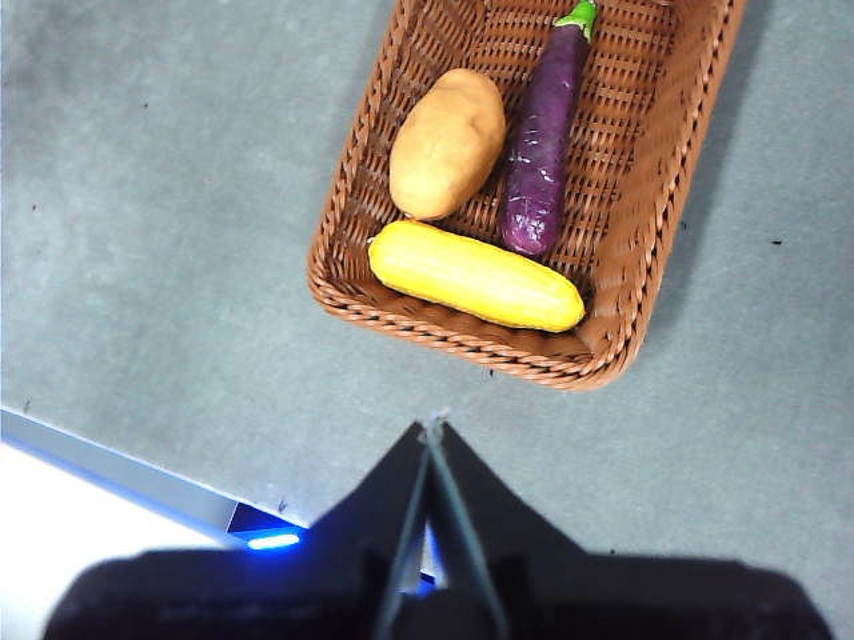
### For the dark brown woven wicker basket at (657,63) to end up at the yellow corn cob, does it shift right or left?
Left.

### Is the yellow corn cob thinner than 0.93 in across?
No.

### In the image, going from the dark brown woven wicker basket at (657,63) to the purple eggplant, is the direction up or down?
Down.

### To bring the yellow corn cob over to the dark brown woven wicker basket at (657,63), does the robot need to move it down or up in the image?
Up.

